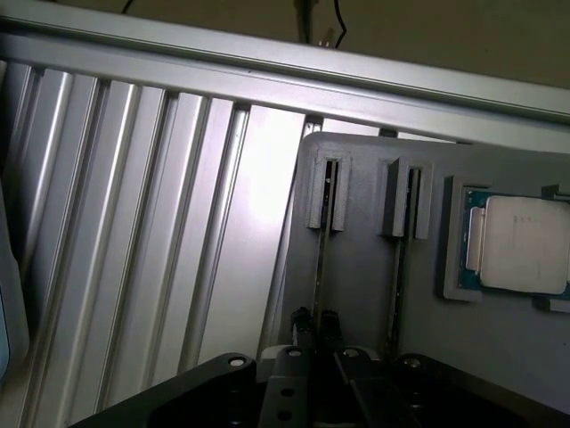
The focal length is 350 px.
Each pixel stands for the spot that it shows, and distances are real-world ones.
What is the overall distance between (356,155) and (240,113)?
0.068 m

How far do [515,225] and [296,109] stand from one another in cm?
12.0

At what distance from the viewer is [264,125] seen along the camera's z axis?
19.0 cm

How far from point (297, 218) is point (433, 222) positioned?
0.067 m

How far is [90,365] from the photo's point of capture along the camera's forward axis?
187 millimetres

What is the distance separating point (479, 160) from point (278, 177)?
0.336 ft

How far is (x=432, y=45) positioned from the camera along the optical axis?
101.7 centimetres

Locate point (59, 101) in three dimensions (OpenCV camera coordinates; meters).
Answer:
(-0.127, -0.066, 0.196)

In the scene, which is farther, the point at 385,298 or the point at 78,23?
the point at 78,23

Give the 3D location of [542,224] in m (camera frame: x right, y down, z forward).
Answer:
(0.117, 0.003, 0.157)

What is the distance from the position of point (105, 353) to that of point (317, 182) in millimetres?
145

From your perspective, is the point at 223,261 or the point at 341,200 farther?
the point at 223,261

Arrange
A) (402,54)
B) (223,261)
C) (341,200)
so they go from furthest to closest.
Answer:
(402,54)
(223,261)
(341,200)

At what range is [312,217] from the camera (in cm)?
16.9

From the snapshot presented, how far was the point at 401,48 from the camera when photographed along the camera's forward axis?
102.0cm

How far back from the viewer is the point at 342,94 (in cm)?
18.6

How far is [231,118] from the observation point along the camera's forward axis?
0.192m

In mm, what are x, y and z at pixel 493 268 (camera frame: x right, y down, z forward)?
(95, 23, 158)

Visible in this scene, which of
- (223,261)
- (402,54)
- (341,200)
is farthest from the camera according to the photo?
(402,54)

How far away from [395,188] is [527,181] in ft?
0.228

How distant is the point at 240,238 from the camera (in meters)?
0.188

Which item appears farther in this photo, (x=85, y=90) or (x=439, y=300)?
(x=85, y=90)

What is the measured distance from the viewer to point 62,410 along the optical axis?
0.612ft
